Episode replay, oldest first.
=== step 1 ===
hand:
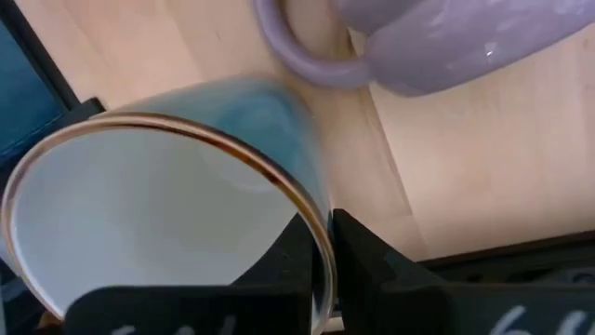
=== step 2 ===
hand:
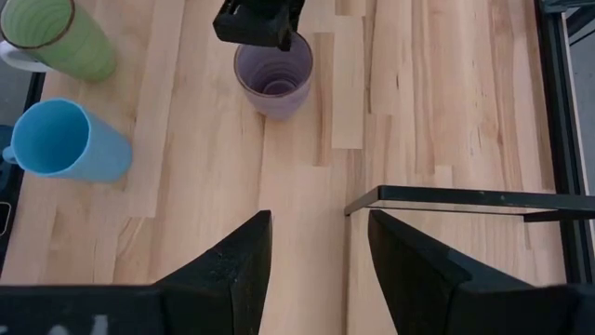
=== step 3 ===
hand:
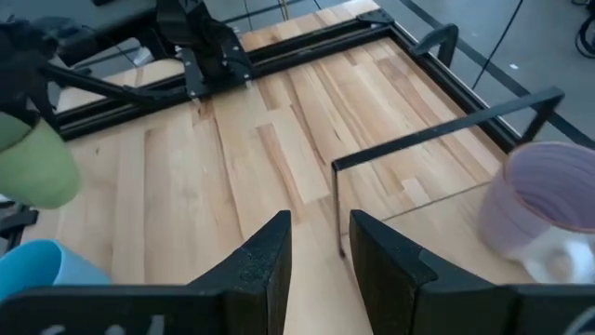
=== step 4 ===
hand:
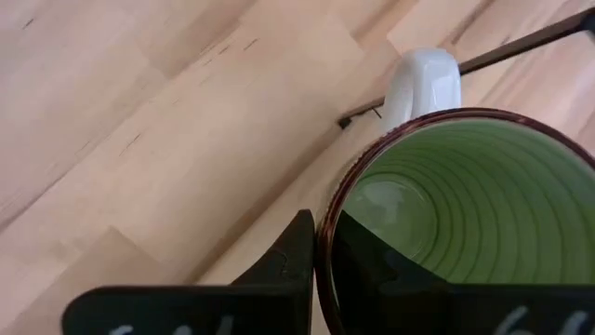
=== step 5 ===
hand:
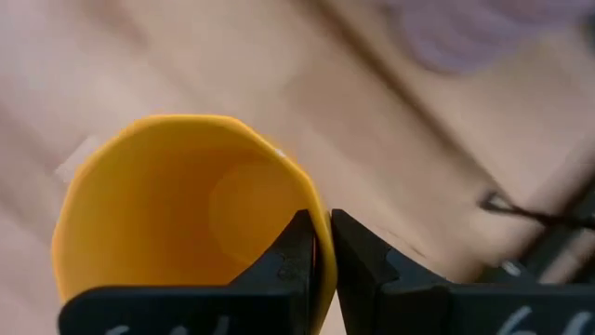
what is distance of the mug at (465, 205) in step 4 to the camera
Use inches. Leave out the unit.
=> 5.0
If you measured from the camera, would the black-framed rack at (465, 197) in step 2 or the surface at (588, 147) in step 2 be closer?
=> black-framed rack at (465, 197) in step 2
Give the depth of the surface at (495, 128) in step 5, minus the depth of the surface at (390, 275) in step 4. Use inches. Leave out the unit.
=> 7.2
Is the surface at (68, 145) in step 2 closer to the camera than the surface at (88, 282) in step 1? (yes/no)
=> No
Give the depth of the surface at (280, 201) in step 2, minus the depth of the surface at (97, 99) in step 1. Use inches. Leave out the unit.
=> 7.2
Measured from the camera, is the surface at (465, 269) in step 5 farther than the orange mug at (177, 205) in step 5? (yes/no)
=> Yes
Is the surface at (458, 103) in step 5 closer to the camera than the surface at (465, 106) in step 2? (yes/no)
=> Yes
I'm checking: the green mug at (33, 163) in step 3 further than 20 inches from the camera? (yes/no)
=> No
